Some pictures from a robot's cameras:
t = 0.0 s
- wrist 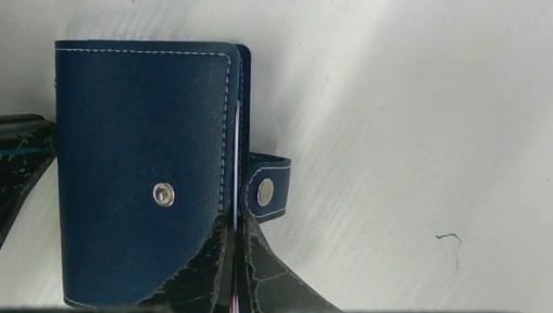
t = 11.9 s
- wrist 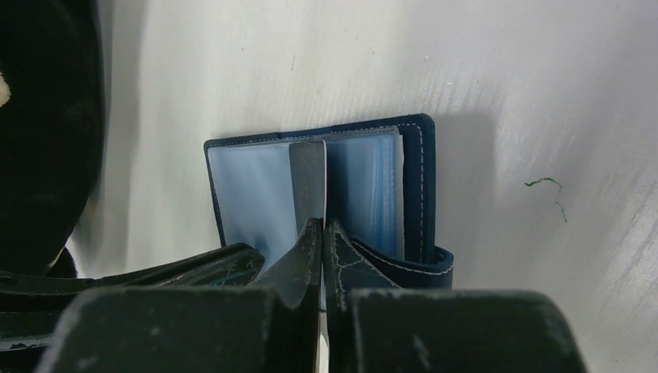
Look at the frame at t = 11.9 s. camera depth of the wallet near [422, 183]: 13.2 cm
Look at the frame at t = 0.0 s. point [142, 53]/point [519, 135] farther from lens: point [519, 135]
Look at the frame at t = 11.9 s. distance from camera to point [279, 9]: 17.3 cm
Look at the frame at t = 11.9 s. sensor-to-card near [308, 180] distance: 15.3 cm
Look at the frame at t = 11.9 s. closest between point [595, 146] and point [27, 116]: point [595, 146]
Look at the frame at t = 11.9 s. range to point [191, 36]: 21.6 cm
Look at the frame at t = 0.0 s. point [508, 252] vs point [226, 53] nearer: point [226, 53]
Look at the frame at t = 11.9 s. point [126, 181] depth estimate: 29.7 cm
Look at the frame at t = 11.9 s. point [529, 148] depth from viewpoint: 12.0 cm
